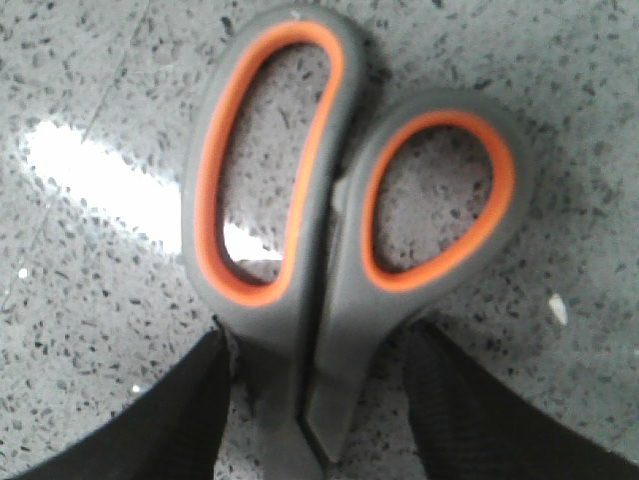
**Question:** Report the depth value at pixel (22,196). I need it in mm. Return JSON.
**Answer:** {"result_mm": 123}

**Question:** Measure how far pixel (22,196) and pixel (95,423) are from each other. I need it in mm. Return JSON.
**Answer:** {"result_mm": 61}

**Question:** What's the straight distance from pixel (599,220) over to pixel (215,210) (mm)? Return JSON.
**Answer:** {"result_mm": 94}

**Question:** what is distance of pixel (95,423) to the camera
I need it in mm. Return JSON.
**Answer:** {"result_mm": 129}

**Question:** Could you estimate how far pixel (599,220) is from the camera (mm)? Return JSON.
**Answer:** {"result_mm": 121}

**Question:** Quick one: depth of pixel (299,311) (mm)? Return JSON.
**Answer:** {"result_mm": 116}

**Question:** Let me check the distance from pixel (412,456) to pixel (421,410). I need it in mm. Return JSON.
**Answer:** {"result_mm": 26}

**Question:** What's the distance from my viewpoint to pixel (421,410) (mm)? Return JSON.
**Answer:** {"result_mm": 111}

